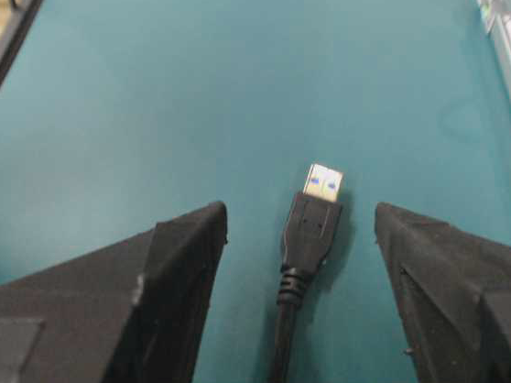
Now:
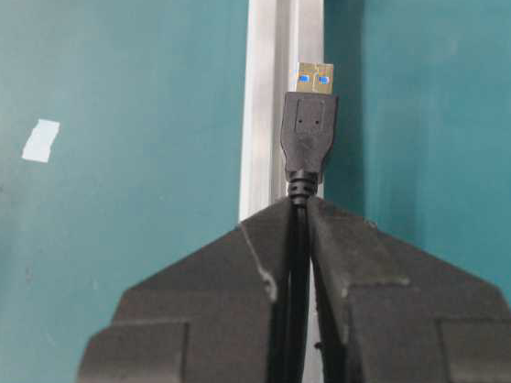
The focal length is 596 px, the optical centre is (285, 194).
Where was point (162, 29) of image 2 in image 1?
[420, 117]
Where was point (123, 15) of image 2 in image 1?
[374, 105]
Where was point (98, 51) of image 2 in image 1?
[356, 142]
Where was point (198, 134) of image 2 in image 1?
[492, 223]
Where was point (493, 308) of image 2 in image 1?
on the gripper
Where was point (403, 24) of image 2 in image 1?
out of view
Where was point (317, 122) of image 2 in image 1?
moved
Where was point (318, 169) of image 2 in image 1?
moved
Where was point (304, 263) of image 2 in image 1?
moved
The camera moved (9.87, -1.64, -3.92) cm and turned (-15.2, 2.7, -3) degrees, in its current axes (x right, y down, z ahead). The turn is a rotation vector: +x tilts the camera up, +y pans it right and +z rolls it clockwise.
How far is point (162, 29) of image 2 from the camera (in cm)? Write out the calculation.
Match in image 1: (420, 117)
Lens distortion: small
Without the rotation = (420, 117) rotated by (15.2, -2.7, 3) degrees = (408, -45)
Disparity in x = 408 − 162 = 246 px
Pixels from centre = 408 − 285 = 123 px
Depth = (focal length × move right − pixels from centre × move ahead) ÷ disparity = (596 × 9.87 − 123 × (-3.92)) ÷ 246 = (5882.52 − (-482.16)) ÷ 246 = 6364.68 ÷ 246 = 25.9 cm
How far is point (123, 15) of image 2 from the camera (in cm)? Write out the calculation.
Match in image 1: (374, 105)
Lens distortion: small
Without the rotation = (374, 105) rotated by (15.2, -2.7, 3) degrees = (360, -62)
Disparity in x = 360 − 123 = 237 px
Pixels from centre = 360 − 285 = 75 px
Depth = (focal length × move right − pixels from centre × move ahead) ÷ disparity = (596 × 9.87 − 75 × (-3.92)) ÷ 237 = (5882.52 − (-294)) ÷ 237 = 6176.52 ÷ 237 = 26.1 cm
